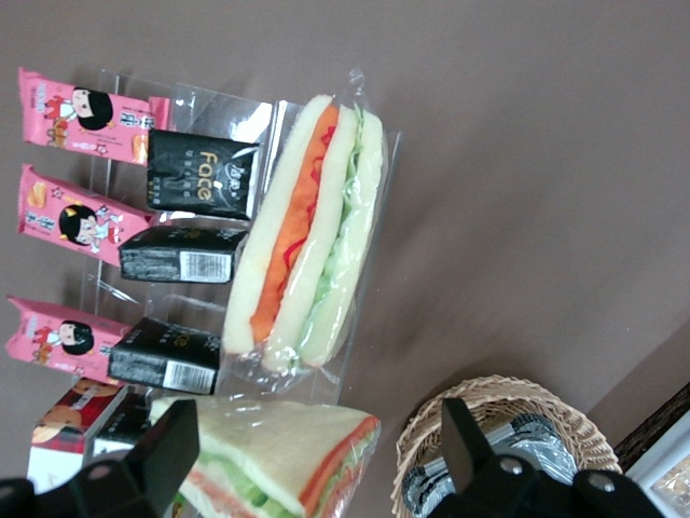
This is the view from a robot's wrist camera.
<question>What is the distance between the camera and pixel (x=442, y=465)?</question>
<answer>About 396 mm.</answer>
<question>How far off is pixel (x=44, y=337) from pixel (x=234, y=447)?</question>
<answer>About 244 mm.</answer>
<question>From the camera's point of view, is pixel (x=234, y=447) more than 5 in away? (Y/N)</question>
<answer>Y.</answer>
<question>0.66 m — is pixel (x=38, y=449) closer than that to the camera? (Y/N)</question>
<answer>Y.</answer>
